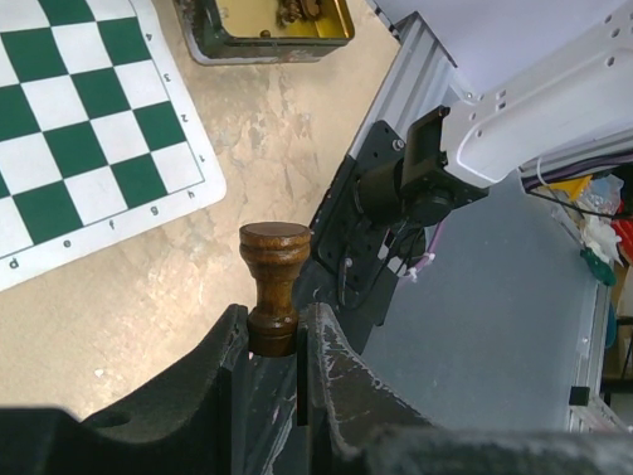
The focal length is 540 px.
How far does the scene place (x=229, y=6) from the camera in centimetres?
51.7

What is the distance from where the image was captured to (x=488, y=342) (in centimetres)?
68.8

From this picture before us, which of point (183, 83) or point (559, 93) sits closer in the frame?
point (559, 93)

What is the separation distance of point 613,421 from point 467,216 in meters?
0.417

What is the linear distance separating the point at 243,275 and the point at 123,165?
137 millimetres

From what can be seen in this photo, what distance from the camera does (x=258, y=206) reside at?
19.74 inches

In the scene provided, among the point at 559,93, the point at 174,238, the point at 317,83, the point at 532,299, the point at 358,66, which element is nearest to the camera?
the point at 559,93

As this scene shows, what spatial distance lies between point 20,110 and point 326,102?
12.18 inches

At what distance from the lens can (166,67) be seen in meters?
0.461

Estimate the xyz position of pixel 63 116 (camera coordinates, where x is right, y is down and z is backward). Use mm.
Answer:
(-187, -90, -396)

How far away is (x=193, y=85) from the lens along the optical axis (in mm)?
477

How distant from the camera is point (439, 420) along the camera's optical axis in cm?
60.0

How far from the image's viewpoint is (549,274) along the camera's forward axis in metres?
0.821

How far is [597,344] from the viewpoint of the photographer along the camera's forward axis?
88.2 cm

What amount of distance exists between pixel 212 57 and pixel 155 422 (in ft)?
1.485

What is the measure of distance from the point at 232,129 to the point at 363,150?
0.534ft

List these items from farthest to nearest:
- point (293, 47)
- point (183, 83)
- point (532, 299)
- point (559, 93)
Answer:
1. point (532, 299)
2. point (293, 47)
3. point (183, 83)
4. point (559, 93)

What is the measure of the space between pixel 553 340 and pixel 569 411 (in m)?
0.103

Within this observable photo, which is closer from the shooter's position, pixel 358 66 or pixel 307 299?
pixel 307 299

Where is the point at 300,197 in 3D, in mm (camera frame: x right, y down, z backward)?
(-16, -40, -537)

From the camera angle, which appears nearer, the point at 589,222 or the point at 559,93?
the point at 559,93

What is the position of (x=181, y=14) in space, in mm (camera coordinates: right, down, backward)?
(-120, -198, -474)

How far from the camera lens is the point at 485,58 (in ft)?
2.408
